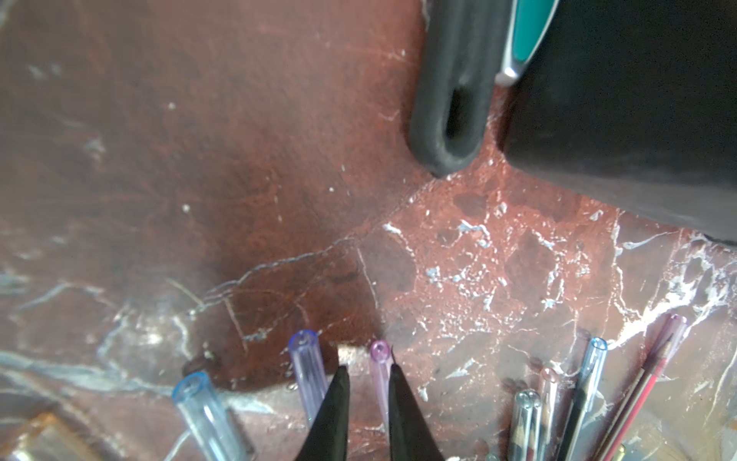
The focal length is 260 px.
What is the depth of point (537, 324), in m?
0.141
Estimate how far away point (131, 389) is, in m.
0.077
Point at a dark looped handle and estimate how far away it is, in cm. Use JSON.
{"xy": [466, 34], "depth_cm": 7.2}
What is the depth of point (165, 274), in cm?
7.3
